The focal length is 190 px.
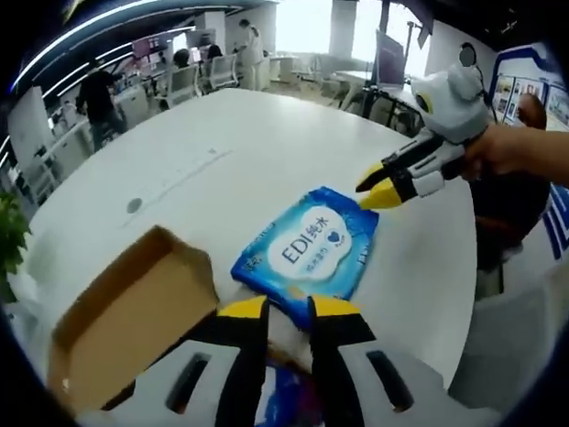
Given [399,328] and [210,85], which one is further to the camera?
[210,85]

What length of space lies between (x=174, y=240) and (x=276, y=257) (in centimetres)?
10.8

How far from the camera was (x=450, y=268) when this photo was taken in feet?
0.719

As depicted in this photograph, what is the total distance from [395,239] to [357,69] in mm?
4425

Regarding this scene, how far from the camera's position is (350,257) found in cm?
20.7

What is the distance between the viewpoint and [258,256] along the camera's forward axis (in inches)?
8.02

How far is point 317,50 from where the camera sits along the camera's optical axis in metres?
3.291

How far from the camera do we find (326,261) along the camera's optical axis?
20.1 cm

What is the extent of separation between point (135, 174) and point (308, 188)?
41.5 cm

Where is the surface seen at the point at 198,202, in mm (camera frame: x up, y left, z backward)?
(17, 145, -304)

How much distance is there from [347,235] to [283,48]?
530.1cm

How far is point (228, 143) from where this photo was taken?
435 mm

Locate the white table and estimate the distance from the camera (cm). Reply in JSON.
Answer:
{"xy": [218, 148], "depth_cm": 41.8}

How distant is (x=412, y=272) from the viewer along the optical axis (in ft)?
0.733

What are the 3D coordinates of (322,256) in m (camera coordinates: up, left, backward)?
(-0.047, -0.042, -0.205)

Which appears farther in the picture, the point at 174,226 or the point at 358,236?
the point at 174,226

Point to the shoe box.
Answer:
(126, 314)

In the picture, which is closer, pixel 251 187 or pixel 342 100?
pixel 251 187

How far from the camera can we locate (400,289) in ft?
0.687
